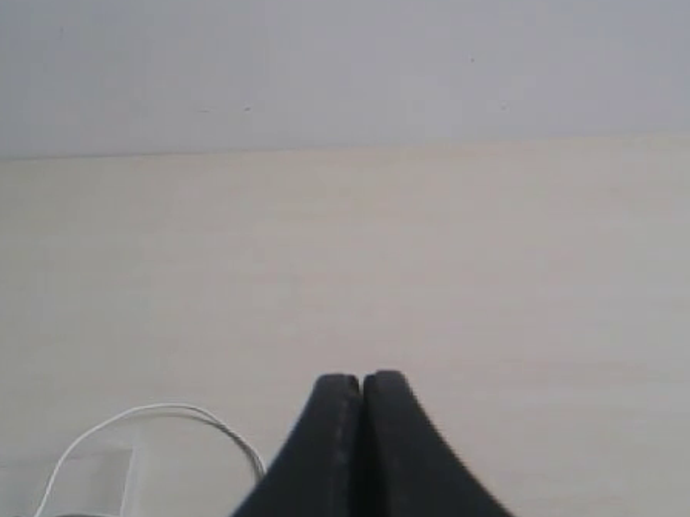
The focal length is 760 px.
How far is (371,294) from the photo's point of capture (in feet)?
1.677

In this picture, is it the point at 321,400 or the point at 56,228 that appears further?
the point at 56,228

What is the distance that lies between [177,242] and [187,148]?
17.9cm

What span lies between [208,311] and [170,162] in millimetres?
257

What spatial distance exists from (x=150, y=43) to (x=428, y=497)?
66.2cm

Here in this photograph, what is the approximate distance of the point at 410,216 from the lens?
0.602 meters

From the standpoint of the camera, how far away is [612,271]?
52.0 centimetres

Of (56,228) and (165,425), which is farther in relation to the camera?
(56,228)

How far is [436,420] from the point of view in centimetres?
40.8

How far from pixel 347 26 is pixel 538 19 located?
167mm

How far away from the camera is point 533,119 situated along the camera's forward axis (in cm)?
70.5

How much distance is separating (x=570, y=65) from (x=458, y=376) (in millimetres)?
366

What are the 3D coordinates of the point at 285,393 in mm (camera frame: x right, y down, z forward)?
(-33, 76, 432)

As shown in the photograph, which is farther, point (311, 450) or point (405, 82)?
point (405, 82)

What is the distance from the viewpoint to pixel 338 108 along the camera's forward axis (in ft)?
2.314

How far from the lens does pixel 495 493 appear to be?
1.201ft

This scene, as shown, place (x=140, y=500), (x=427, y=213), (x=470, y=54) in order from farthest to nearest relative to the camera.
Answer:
(x=470, y=54) → (x=427, y=213) → (x=140, y=500)

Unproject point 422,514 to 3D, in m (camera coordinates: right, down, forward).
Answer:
(0.008, 0.026, 0.079)

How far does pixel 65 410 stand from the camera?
16.93 inches

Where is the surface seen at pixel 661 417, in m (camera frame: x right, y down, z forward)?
(0.165, 0.083, 0.402)

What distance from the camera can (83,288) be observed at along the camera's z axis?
53.5cm

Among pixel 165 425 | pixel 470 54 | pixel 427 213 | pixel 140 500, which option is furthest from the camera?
pixel 470 54

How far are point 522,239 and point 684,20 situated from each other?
0.266 m
